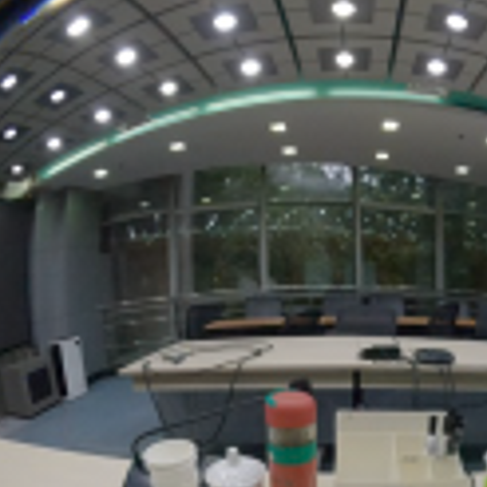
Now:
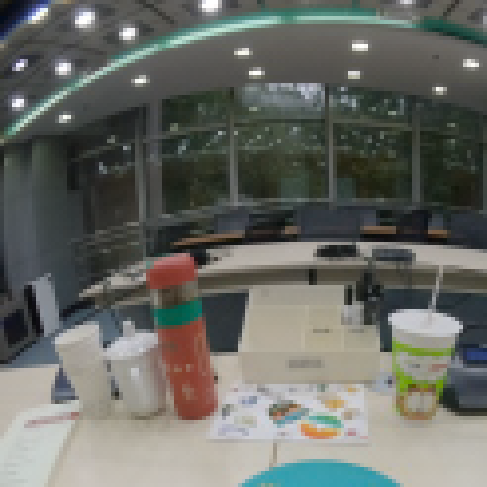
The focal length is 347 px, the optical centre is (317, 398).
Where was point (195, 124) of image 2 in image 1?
[228, 201]
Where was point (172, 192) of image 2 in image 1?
[201, 268]
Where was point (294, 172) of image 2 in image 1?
[318, 254]
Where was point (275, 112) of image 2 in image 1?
[303, 193]
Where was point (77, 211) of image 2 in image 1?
[107, 276]
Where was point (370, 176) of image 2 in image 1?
[390, 259]
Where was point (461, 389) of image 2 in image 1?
out of view
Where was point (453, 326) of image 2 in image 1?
out of view
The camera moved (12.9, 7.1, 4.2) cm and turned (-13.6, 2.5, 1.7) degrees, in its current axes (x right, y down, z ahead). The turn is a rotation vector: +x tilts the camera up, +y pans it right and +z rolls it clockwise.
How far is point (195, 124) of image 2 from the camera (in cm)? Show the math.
Match in image 1: (228, 201)
Lens distortion: too large to triangulate
Depth by eye ≈ 348.7 cm
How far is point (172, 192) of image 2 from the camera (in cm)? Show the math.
Match in image 1: (201, 268)
Lens distortion: too large to triangulate
Depth by eye ≈ 403.7 cm
